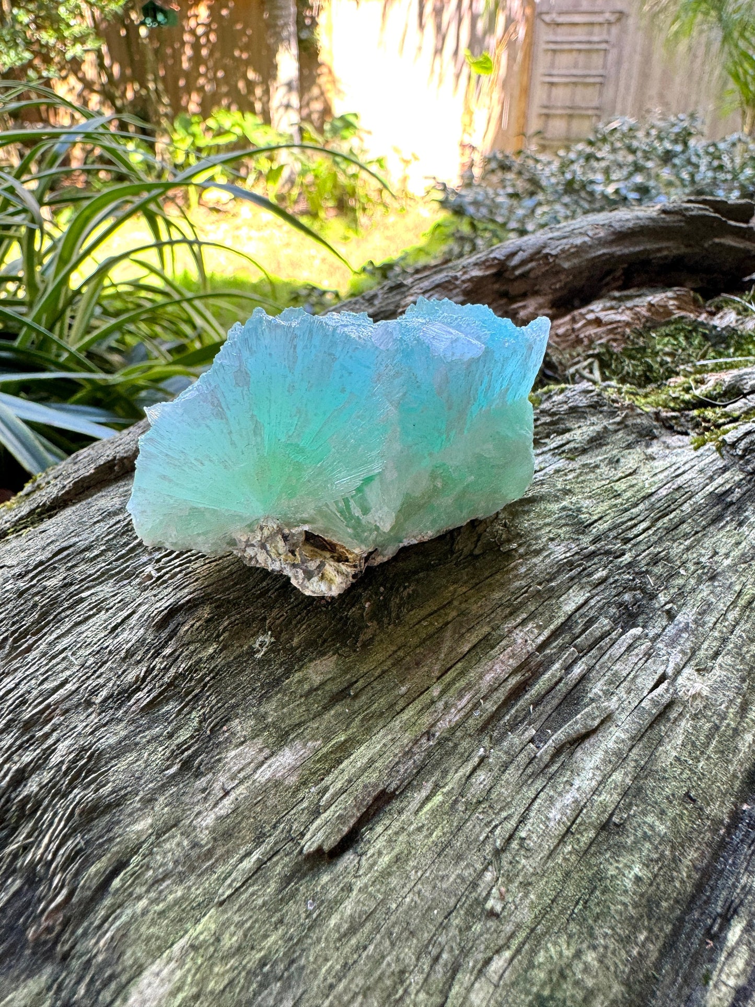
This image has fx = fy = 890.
**Camera-to-long green leaf at <275, 210> range? Answer in inches. Leave out the unit.**
24.3

**Need the farther of pixel <599, 496> and pixel <199, 699> from the camera.**
pixel <599, 496>

**What's the length of the vector from the long green leaf at <275, 210> to pixel <199, 699>? Answer in inches. Leave out the unit.**
14.5

**Find the depth of pixel <71, 860>. Answer in inches. Leave out the unit.**
13.6

**Judging from the image, how far is pixel <71, 860> from pixel <218, 396>? Answer in inches. Leave out the unit.**
7.7

**Tell me how far into the scene pixel <218, 396> sits, measured from the camera. Answer in inches. Leave out the unit.**
15.3

